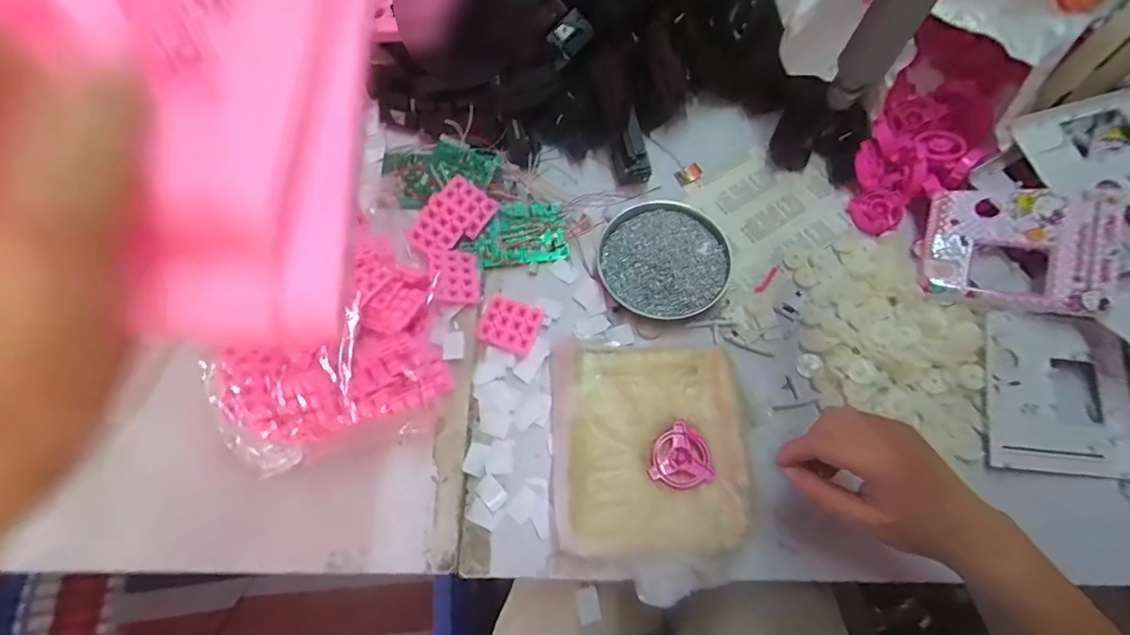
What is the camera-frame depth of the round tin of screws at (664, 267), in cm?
53.5
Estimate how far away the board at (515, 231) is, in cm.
55.8
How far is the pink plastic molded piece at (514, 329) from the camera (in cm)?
51.9
